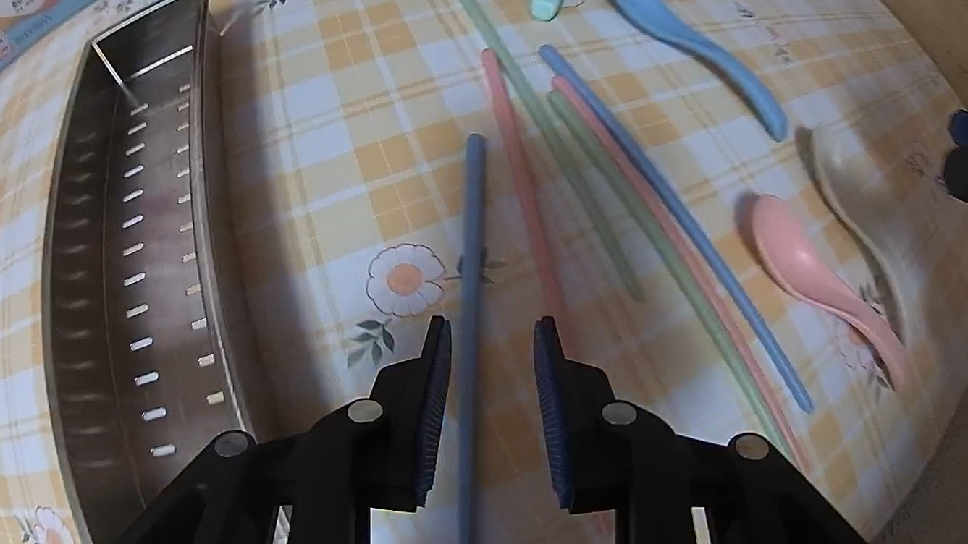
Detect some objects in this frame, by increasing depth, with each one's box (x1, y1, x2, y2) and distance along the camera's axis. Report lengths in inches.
pink chopstick: [481, 49, 576, 356], 6.7 in
pink spoon: [751, 195, 908, 391], 6.8 in
pink chopstick: [552, 76, 809, 472], 7.1 in
beige spoon: [811, 127, 908, 343], 8.4 in

